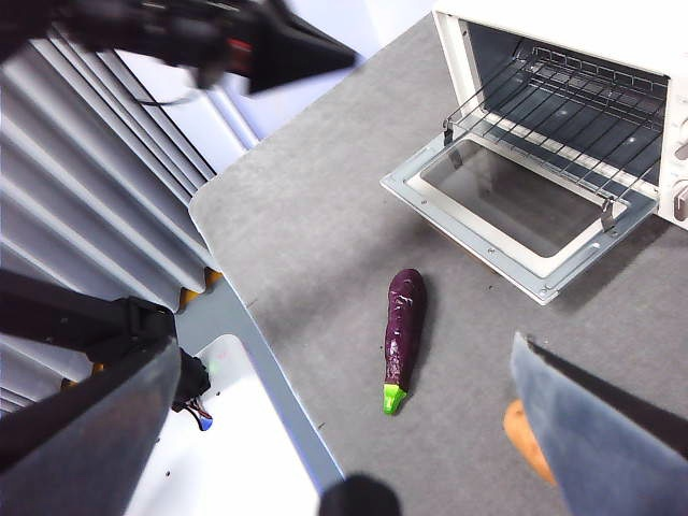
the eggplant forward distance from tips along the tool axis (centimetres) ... 35.8
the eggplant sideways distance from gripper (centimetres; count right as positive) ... 5.6
